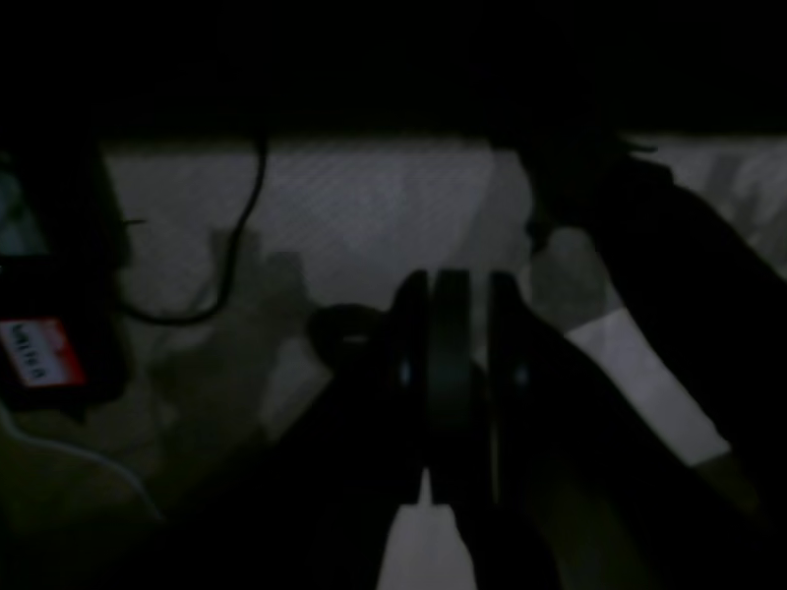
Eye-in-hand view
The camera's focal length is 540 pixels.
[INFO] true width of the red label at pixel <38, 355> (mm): 44
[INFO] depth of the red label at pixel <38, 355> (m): 0.381
